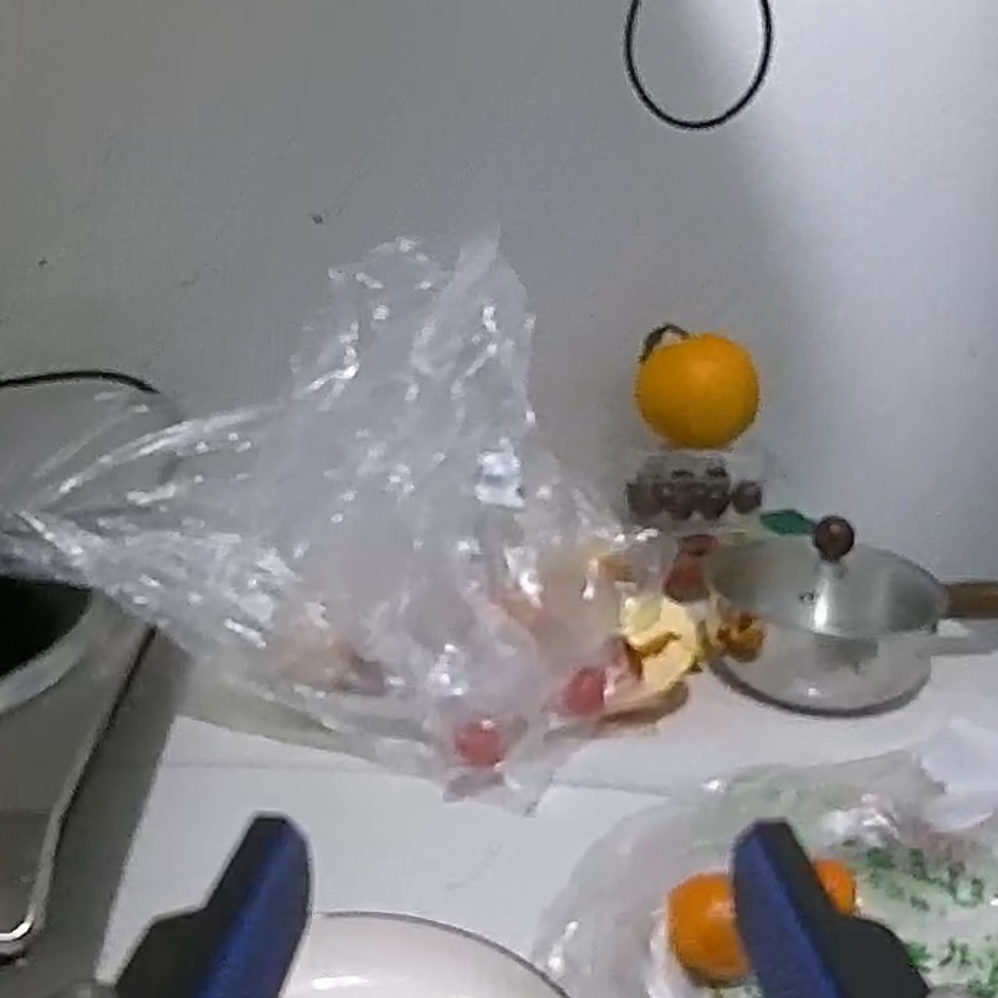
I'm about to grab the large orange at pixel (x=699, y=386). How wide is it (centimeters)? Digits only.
9.4
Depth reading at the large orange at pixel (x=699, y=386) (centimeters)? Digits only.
62.2
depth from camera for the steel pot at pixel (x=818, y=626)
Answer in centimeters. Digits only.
50.2
